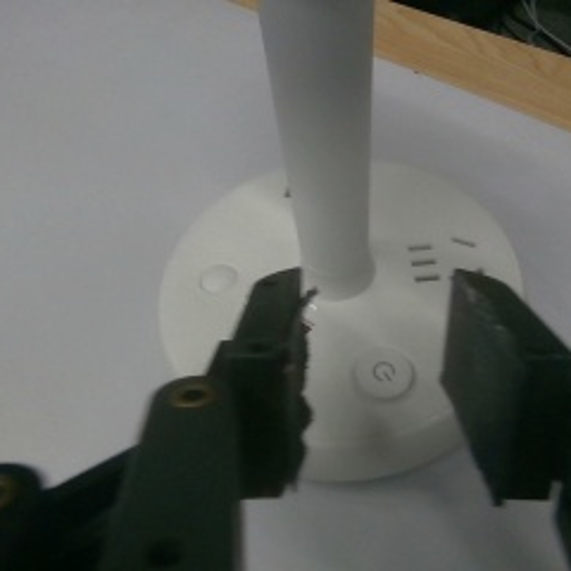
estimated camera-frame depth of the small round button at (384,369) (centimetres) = 14
